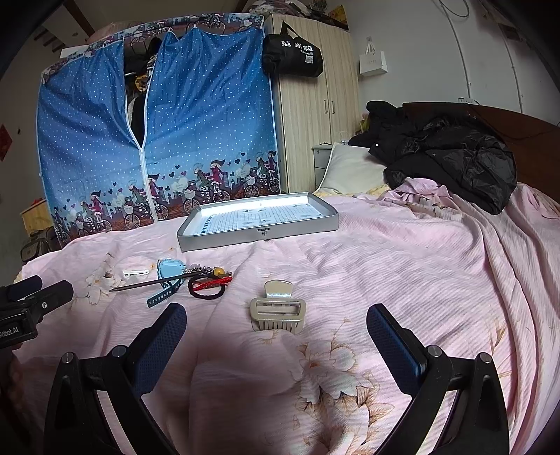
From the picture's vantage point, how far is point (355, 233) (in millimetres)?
423

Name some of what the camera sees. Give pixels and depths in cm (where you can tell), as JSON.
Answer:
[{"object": "pillow", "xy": [350, 172], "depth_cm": 86.6}, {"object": "grey tray", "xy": [258, 235], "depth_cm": 43.3}, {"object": "black jacket", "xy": [455, 158]}, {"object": "watch", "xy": [170, 271], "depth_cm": 35.4}]

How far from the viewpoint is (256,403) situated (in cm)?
14.0

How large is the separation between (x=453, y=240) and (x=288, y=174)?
1.182 meters

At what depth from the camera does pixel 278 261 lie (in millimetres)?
372

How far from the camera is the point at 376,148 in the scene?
0.772 meters

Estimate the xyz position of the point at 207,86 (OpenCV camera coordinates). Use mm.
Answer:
(-382, -870, 909)

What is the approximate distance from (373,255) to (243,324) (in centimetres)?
21.9

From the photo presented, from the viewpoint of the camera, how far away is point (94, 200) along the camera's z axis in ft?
2.862

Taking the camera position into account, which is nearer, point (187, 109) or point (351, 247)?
point (351, 247)

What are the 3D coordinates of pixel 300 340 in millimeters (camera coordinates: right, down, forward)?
(25, 99, 206)

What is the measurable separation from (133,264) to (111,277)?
6.0 cm

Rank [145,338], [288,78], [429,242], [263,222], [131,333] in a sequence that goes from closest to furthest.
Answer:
[145,338] → [131,333] → [429,242] → [263,222] → [288,78]

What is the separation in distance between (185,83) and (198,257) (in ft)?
3.524

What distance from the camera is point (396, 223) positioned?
1.196 feet

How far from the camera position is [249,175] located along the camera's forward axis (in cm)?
119.7

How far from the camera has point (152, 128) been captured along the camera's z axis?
0.905 metres
